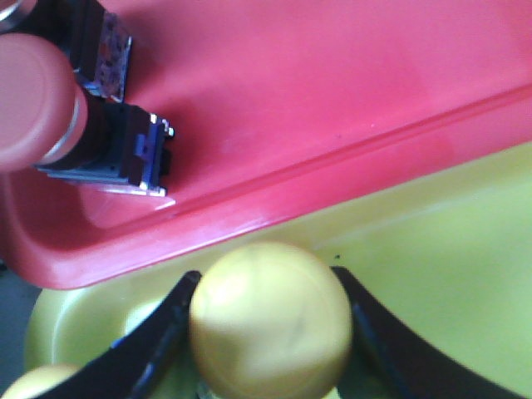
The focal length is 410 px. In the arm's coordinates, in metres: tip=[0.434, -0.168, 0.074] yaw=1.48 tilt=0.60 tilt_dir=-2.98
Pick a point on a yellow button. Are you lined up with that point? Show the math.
Yellow button: pixel (270, 328)
Where the gripper would land, going straight down: (273, 302)
Gap right in the picture ≈ 0.003 m
Gap up in the picture ≈ -0.004 m
Picture right, in the arm's axes = (cos(yaw), sin(yaw)) = (cos(1.48), sin(1.48)) = (0.091, 0.996)
Picture up, in the arm's axes = (-sin(yaw), cos(yaw)) = (-0.996, 0.091)
Move = gap right × picture right + gap up × picture up = 0.003 × (0.091, 0.996) + (-0.004) × (-0.996, 0.091) = (0.004, 0.003) m
Target = tip + move = (0.434, -0.168) + (0.004, 0.003) = (0.438, -0.165) m
Length of the move = √(0.004² + 0.003²) = 0.005 m
Lined up (within 0.02 m)? 0.005 < 0.02, so yes
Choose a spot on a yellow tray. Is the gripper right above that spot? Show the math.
Yellow tray: pixel (433, 248)
Where the gripper would land, going straight down: (273, 302)
Gap right in the picture ≈ 0.055 m
Gap up in the picture ≈ 0.017 m
Picture right, in the arm's axes = (cos(yaw), sin(yaw)) = (cos(1.48), sin(1.48)) = (0.091, 0.996)
Picture up, in the arm's axes = (-sin(yaw), cos(yaw)) = (-0.996, 0.091)
Move = gap right × picture right + gap up × picture up = 0.055 × (0.091, 0.996) + 0.017 × (-0.996, 0.091) = (-0.012, 0.056) m
Target = tip + move = (0.434, -0.168) + (-0.012, 0.056) = (0.422, -0.112) m
Length of the move = √((-0.012)² + 0.056²) = 0.057 m
Lined up (within 0.02 m)? 0.057 ≥ 0.02, so no
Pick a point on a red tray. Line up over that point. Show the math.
Red tray: pixel (332, 91)
Where the gripper would land, going straight down: (273, 302)
Gap right in the picture ≈ 0.019 m
Gap up in the picture ≈ 0.086 m
Picture right, in the arm's axes = (cos(yaw), sin(yaw)) = (cos(1.48), sin(1.48)) = (0.091, 0.996)
Picture up, in the arm's axes = (-sin(yaw), cos(yaw)) = (-0.996, 0.091)
Move = gap right × picture right + gap up × picture up = 0.019 × (0.091, 0.996) + 0.086 × (-0.996, 0.091) = (-0.084, 0.027) m
Target = tip + move = (0.434, -0.168) + (-0.084, 0.027) = (0.350, -0.141) m
Length of the move = √((-0.084)² + 0.027²) = 0.088 m
Lined up before moving (within 0.02 m)? 0.088 ≥ 0.02, so no
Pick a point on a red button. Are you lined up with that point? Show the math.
Red button: pixel (33, 103)
Where the gripper would land, going straight down: (273, 302)
Gap right in the picture ≈ -0.059 m
Gap up in the picture ≈ 0.054 m
Picture right, in the arm's axes = (cos(yaw), sin(yaw)) = (cos(1.48), sin(1.48)) = (0.091, 0.996)
Picture up, in the arm's axes = (-sin(yaw), cos(yaw)) = (-0.996, 0.091)
Move = gap right × picture right + gap up × picture up = -0.059 × (0.091, 0.996) + 0.054 × (-0.996, 0.091) = (-0.059, -0.054) m
Target = tip + move = (0.434, -0.168) + (-0.059, -0.054) = (0.375, -0.222) m
Length of the move = √((-0.059)² + (-0.054)²) = 0.080 m
Lined up (within 0.02 m)? 0.080 ≥ 0.02, so no
